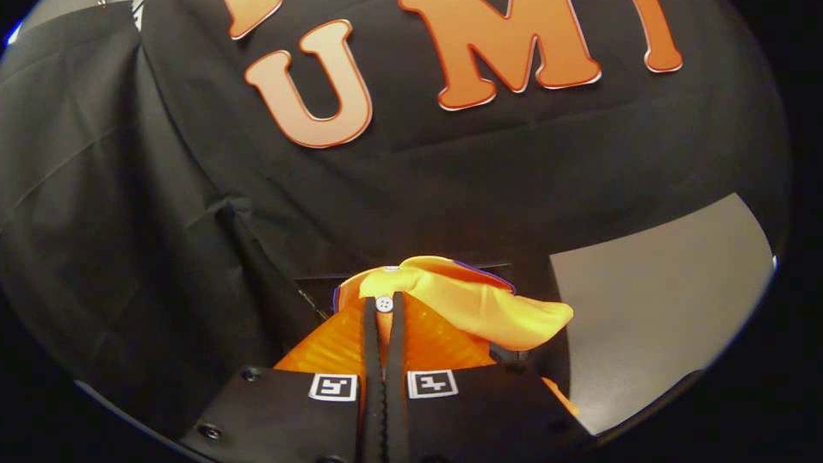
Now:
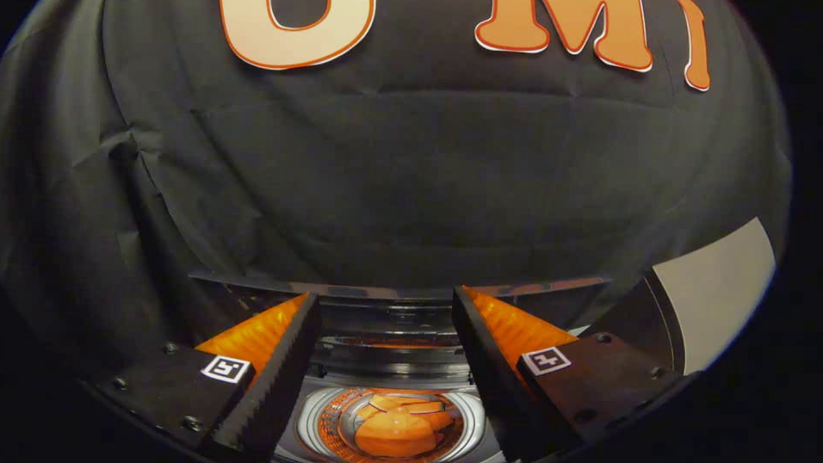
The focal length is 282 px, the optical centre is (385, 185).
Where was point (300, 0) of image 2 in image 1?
[319, 95]
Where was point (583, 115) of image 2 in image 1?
[544, 137]
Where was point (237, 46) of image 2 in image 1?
[290, 134]
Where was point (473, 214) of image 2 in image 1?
[483, 225]
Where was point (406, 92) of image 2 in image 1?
[408, 151]
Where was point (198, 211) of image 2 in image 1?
[286, 247]
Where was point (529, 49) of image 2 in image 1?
[482, 101]
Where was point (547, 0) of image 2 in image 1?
[485, 55]
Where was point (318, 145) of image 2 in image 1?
[363, 193]
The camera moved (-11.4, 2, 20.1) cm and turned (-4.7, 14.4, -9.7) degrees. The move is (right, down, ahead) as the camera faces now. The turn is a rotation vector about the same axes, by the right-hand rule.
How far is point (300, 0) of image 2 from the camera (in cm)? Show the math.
In image 1: (319, 95)
Lens distortion: too large to triangulate
Depth by eye ≈ 32.4 cm
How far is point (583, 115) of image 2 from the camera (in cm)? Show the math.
In image 1: (544, 137)
Lens distortion: too large to triangulate
Depth by eye ≈ 37.0 cm
